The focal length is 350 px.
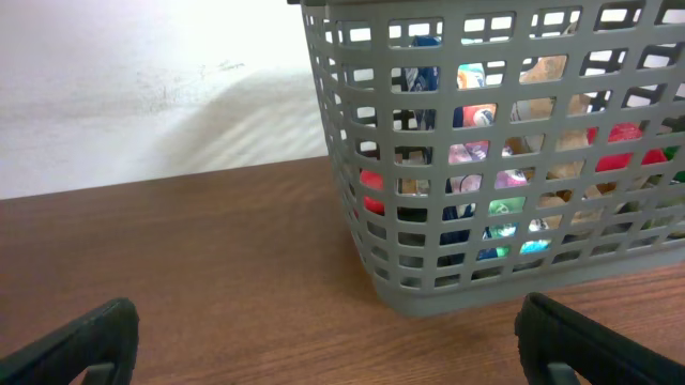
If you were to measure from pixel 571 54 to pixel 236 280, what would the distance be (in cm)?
33.7

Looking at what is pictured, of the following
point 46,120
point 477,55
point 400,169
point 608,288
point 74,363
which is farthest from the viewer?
point 46,120

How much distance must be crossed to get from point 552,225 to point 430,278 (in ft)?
0.337

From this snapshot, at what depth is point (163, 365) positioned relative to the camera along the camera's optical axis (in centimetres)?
28.1

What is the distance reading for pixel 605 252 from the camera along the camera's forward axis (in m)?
0.296

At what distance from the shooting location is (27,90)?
0.500 m

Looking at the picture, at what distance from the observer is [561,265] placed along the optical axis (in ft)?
0.956

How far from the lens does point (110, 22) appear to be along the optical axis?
18.85 inches

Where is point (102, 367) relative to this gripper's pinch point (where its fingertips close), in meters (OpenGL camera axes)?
(-0.048, -0.001, 0.026)

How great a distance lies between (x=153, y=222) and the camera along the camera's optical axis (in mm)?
472

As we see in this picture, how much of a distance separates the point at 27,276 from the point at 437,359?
448 mm

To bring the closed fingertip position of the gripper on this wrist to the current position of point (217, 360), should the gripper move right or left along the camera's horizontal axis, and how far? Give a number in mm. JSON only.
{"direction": "left", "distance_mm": 102}

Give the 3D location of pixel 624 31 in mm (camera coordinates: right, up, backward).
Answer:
(145, 84, -178)

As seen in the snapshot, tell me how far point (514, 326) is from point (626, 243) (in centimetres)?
11.8

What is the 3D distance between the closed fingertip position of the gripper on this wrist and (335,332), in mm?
222

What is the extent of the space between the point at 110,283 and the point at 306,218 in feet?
0.750

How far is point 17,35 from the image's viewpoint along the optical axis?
0.468 meters

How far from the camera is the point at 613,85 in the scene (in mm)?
195

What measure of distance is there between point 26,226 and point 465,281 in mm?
583

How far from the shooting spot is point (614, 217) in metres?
0.266

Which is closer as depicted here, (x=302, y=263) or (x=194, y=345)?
(x=194, y=345)

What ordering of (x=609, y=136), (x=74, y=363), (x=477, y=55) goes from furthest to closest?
1. (x=609, y=136)
2. (x=477, y=55)
3. (x=74, y=363)

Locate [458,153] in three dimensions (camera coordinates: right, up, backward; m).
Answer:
(0.072, 0.025, -0.218)

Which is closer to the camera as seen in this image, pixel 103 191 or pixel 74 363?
pixel 74 363

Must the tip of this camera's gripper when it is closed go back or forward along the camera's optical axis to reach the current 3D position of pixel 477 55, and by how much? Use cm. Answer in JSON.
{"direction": "forward", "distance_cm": 7.5}

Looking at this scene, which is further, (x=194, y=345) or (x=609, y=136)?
(x=194, y=345)

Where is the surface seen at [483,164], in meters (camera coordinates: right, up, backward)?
(0.084, 0.018, -0.209)
